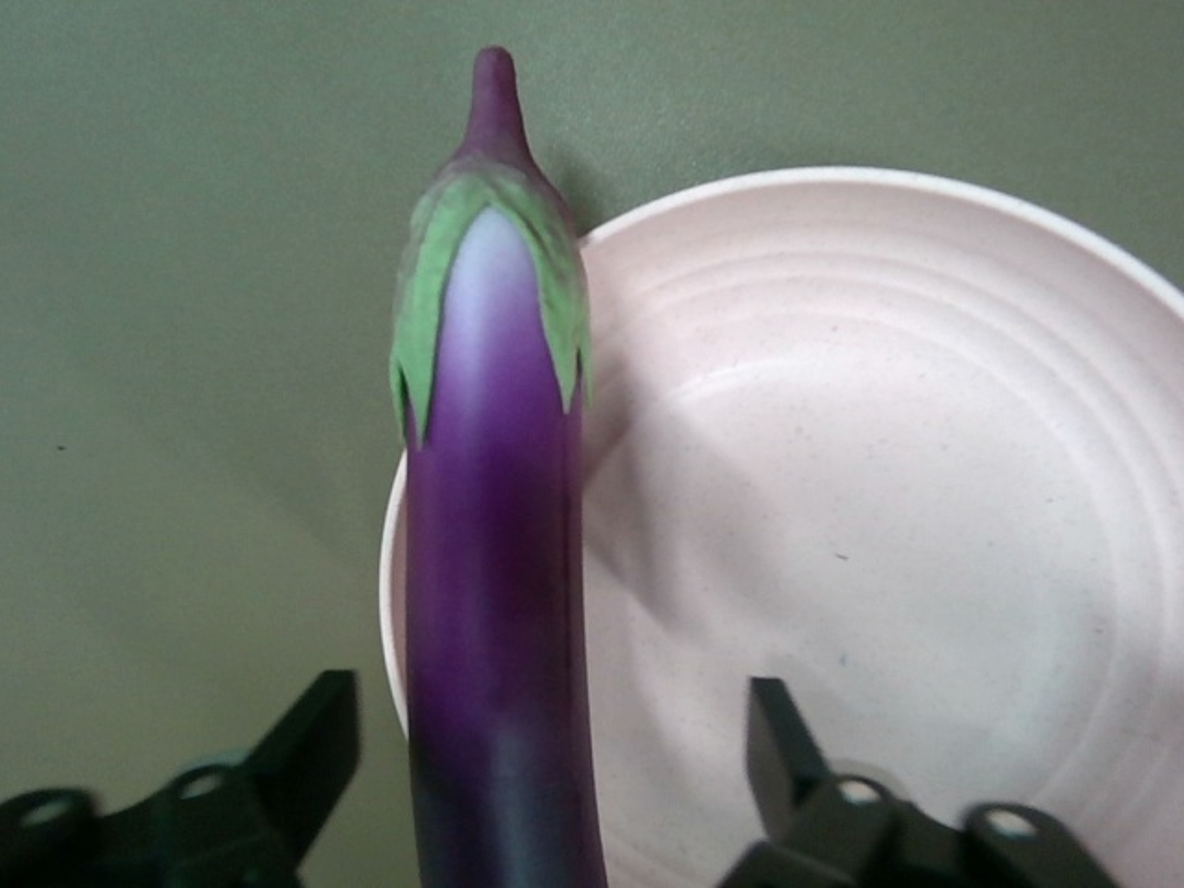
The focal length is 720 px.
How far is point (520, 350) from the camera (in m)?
0.13
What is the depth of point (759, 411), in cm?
17.1
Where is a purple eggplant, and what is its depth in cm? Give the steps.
Location: (491, 313)
Opposite edges: (408, 472), (580, 466)
Size in the image = √((580 - 408)² + (472 - 466)²) = 172 px
Real size ≈ 3.3 cm
Distance = focal length · real size / size in the image = 720 · 3.3 / 172 = 13.8 cm
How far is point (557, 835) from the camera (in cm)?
13.7
